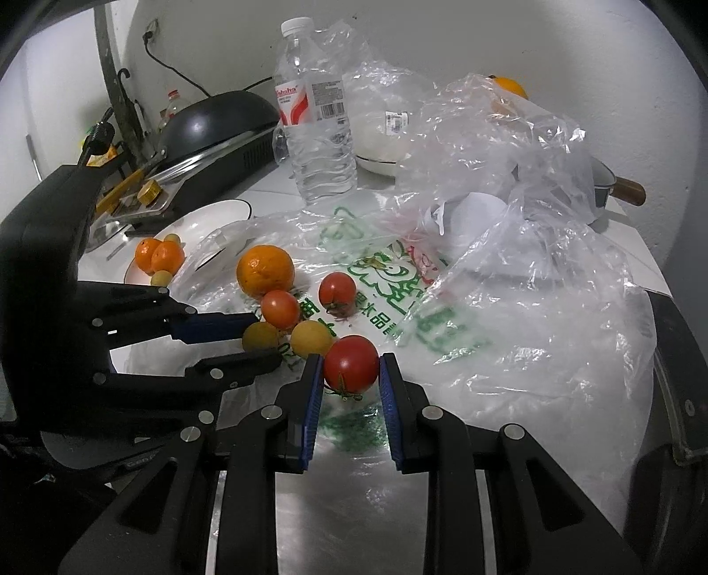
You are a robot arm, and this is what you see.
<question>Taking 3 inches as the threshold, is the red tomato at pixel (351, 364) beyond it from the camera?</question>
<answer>Yes</answer>
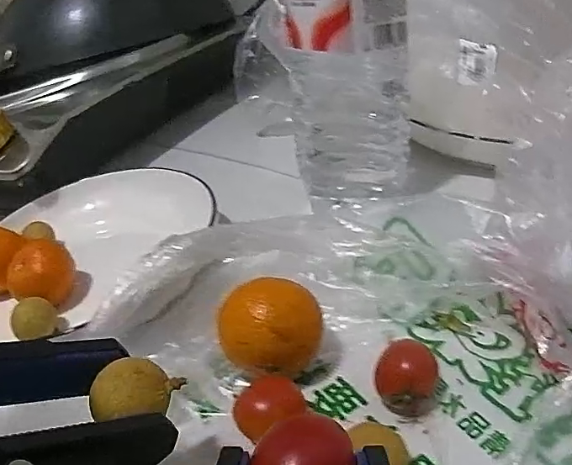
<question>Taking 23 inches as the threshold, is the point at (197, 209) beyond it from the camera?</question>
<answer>No</answer>
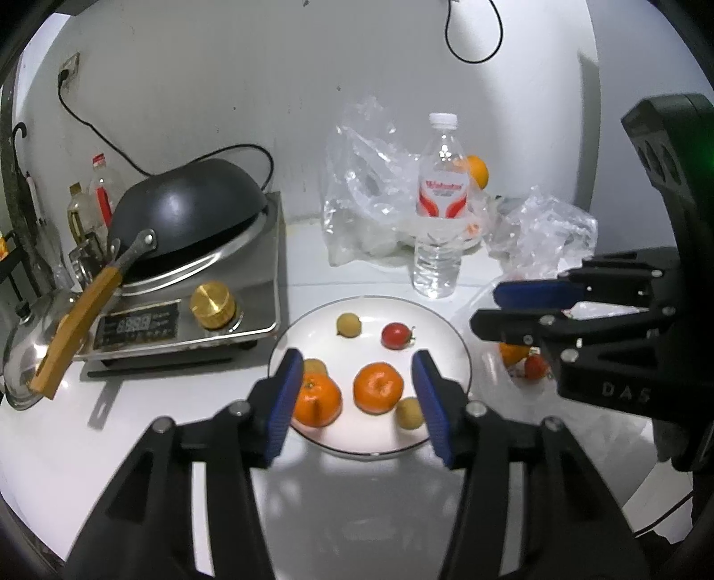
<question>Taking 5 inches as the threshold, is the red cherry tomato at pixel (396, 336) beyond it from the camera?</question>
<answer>Yes</answer>
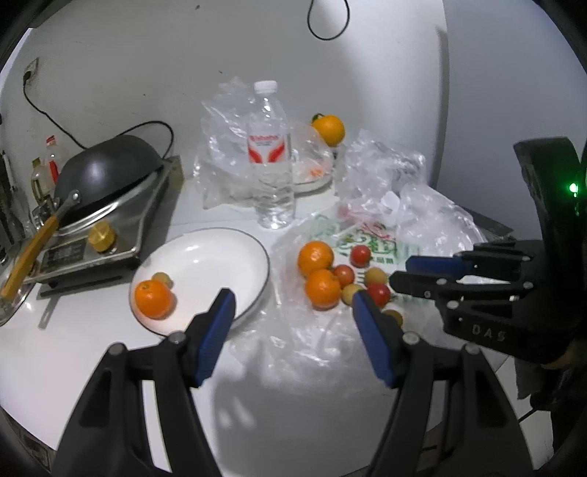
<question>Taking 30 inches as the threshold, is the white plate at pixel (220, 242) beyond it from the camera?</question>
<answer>No</answer>
